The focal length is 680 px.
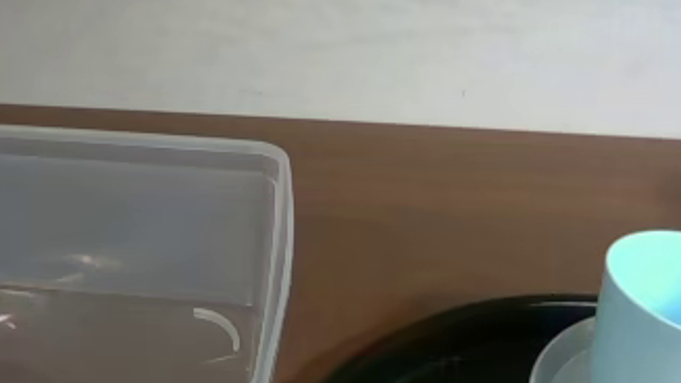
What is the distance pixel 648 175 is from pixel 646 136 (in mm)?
90

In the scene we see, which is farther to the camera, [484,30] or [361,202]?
[484,30]

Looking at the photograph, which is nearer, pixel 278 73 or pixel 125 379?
pixel 125 379

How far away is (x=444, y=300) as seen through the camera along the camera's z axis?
1.351 feet

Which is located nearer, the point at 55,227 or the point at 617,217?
the point at 55,227

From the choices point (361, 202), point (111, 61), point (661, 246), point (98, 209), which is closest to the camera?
point (661, 246)

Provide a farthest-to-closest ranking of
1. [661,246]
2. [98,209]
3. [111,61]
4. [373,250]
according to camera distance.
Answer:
[111,61], [373,250], [98,209], [661,246]

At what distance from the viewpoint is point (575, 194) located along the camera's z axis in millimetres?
544

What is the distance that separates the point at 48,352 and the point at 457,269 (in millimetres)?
250

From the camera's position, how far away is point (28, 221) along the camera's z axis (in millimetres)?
359

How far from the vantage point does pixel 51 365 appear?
32.8 cm

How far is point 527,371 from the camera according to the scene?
0.360m

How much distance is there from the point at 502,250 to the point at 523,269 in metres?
0.022

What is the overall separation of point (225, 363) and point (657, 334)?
0.642 feet

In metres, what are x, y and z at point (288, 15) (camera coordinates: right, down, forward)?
(-0.047, -0.152, 0.585)

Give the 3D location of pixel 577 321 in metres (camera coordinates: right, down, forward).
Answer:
(0.129, 0.072, 0.388)

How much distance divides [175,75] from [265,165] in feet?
1.003

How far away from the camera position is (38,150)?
339 millimetres

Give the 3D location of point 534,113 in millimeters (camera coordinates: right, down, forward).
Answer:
(174, -71, 642)

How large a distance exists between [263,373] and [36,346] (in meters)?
0.192

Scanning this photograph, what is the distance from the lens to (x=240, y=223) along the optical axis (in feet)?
1.168

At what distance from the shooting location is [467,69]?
24.34 inches

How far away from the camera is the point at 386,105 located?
2.067 feet
